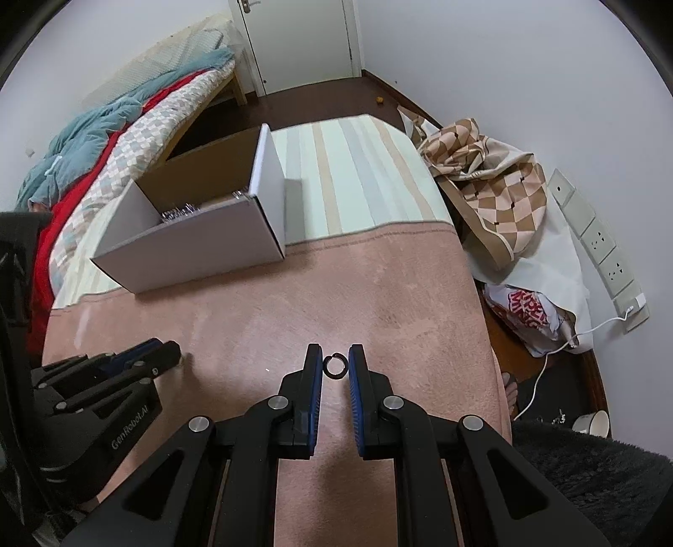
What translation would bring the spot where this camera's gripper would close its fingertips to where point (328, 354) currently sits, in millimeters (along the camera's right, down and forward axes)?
(-5, 7, 32)

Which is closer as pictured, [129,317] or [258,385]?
[258,385]

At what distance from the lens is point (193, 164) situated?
0.727 ft

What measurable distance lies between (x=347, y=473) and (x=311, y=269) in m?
0.144

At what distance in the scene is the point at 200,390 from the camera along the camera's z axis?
0.516 ft

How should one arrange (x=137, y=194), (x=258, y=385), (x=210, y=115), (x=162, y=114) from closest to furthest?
1. (x=258, y=385)
2. (x=137, y=194)
3. (x=162, y=114)
4. (x=210, y=115)

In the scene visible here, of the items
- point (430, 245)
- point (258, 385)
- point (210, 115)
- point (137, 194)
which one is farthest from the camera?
point (210, 115)

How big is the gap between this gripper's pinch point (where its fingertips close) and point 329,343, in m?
0.036

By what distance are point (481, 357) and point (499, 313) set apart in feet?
1.521

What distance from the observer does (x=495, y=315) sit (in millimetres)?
570

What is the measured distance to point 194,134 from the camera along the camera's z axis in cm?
150.2

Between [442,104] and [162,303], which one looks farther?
[442,104]

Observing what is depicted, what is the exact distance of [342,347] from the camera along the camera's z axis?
0.163 meters

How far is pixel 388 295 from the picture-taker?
17.7 cm

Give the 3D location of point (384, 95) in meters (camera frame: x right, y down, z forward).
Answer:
(0.334, -1.290, 1.388)

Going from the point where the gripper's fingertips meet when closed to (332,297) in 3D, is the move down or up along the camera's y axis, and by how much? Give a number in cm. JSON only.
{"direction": "up", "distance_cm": 2.9}

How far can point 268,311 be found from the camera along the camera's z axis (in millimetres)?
183

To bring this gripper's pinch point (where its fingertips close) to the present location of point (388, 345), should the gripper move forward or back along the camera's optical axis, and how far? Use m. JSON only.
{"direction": "forward", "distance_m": 0.030}

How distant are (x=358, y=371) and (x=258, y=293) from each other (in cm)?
12.3

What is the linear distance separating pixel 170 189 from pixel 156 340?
0.179m

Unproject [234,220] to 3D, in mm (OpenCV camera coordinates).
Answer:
(-66, -43, 158)

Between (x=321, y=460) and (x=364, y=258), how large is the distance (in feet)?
0.473

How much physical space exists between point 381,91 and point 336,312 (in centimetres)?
189.1

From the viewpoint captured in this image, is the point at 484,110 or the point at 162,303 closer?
the point at 162,303

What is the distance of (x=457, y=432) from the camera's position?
0.200 feet

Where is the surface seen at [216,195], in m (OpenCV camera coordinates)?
(-0.135, -0.103, 0.260)

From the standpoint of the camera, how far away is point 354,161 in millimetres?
259
